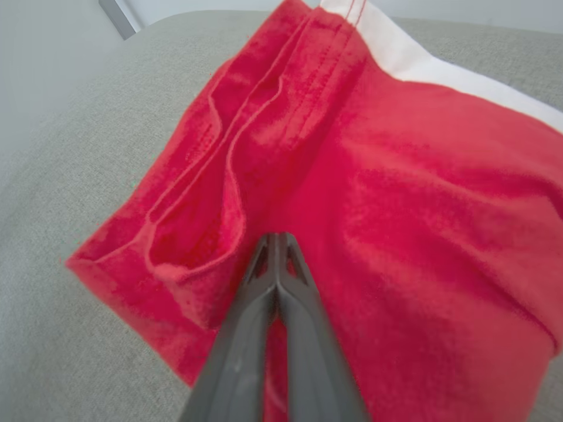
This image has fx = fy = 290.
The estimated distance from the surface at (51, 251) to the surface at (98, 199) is 5 cm.
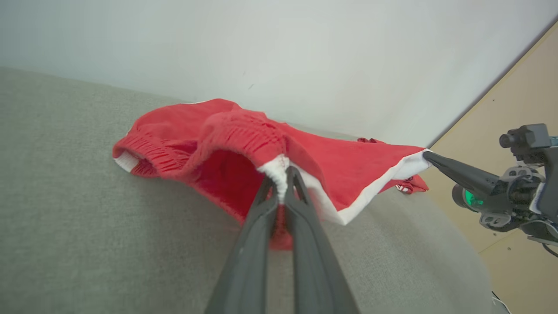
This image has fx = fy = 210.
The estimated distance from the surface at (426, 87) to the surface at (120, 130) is 112 cm.
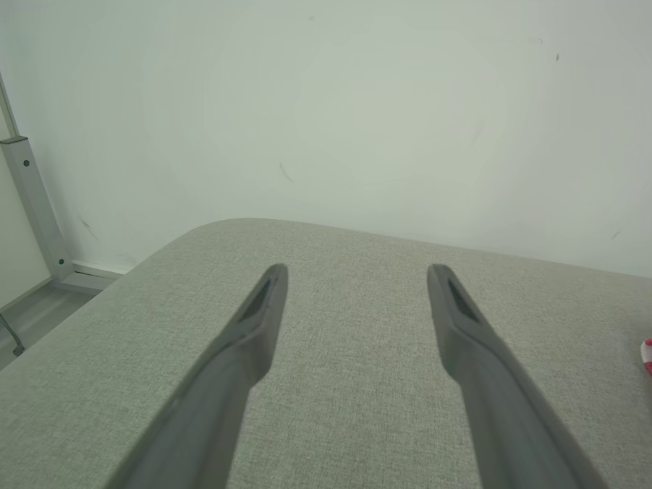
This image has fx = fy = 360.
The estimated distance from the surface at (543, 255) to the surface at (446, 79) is 33 cm.
